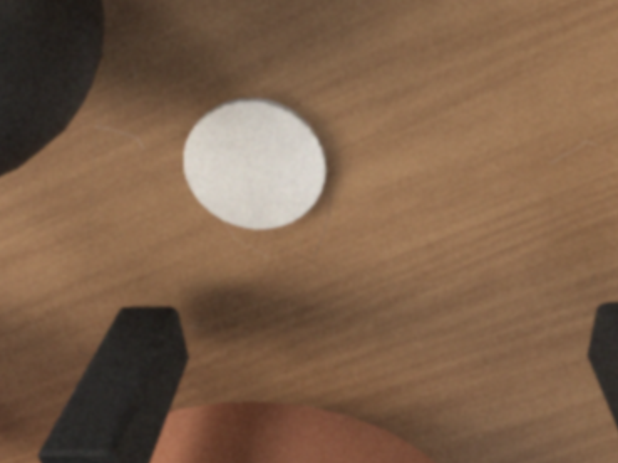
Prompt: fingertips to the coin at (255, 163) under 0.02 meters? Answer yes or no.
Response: no

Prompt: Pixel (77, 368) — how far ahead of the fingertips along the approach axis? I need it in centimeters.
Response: 0.5 centimeters

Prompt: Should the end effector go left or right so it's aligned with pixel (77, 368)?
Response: left

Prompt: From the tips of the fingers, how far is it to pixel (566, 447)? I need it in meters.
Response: 0.055 meters

